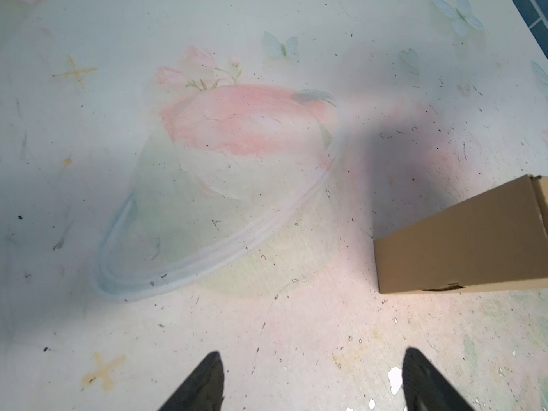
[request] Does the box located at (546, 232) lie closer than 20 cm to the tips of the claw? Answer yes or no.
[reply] yes
